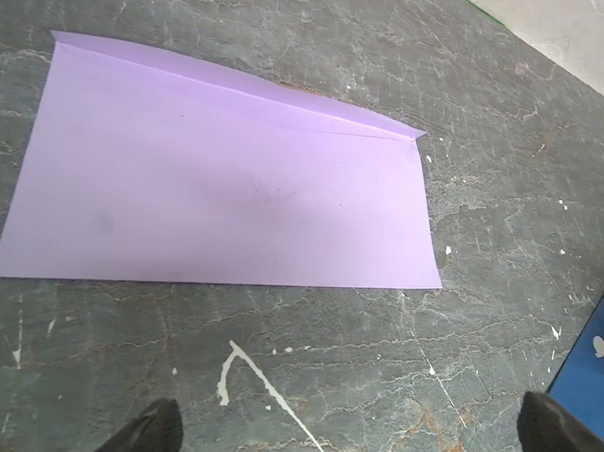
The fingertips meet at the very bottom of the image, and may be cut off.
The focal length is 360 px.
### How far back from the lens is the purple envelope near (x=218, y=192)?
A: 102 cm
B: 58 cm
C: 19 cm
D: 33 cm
C: 19 cm

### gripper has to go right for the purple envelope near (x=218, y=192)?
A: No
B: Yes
A: No

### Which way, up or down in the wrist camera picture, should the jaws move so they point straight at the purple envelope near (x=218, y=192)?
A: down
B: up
B: up

